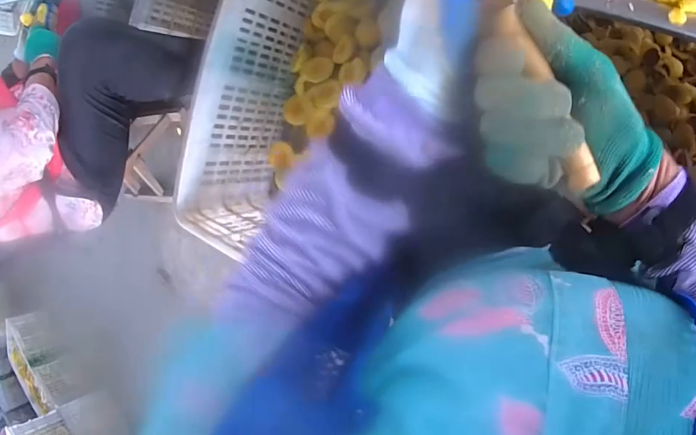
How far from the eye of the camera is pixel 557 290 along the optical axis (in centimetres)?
23.6

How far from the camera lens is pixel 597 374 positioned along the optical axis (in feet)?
0.63

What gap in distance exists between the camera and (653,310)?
21.2 cm

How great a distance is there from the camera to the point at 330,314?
270 millimetres

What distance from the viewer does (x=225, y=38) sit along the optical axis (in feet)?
2.38

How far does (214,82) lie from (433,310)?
63.9cm

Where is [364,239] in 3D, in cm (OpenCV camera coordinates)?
(1.1, 1.5, 30.4)

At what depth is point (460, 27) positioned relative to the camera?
23.4cm

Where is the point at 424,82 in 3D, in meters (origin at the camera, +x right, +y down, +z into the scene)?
(0.043, -0.078, 0.249)

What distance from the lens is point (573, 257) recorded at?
43.8 centimetres

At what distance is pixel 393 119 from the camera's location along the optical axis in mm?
257

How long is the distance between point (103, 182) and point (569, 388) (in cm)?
91.0

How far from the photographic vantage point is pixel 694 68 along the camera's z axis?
1.421ft

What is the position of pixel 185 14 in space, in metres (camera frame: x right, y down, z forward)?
(-0.423, -0.474, 0.974)

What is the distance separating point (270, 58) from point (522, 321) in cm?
76.1
